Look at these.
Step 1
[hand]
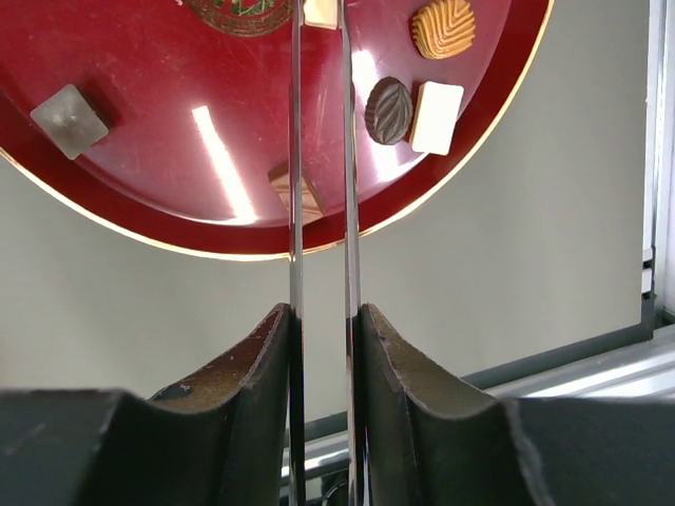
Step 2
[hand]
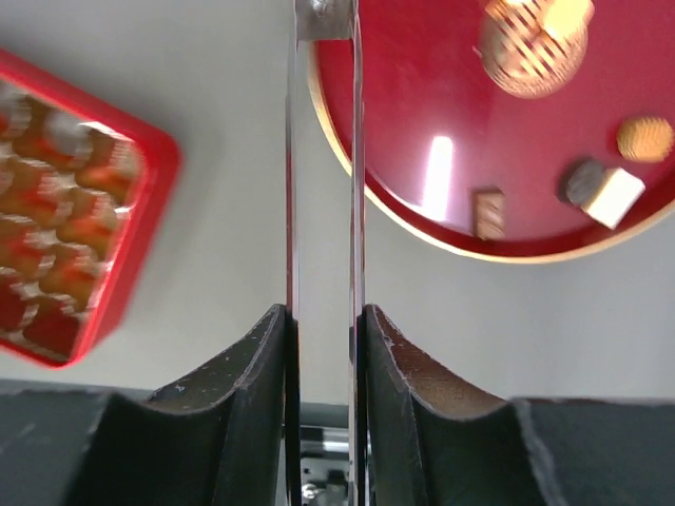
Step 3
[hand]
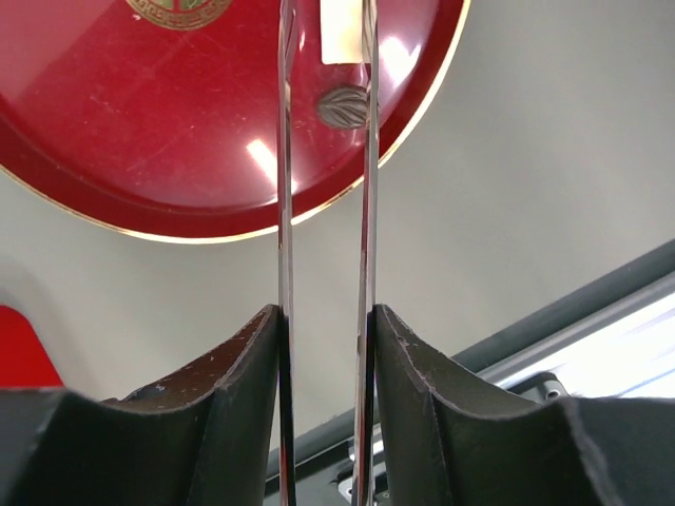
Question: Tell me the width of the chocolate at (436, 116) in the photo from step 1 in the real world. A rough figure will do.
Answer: 23 mm

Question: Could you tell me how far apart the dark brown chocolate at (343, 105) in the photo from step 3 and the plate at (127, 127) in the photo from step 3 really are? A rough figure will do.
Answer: 129 mm

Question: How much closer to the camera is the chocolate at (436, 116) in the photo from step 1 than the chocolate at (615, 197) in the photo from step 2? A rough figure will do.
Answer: 70 mm

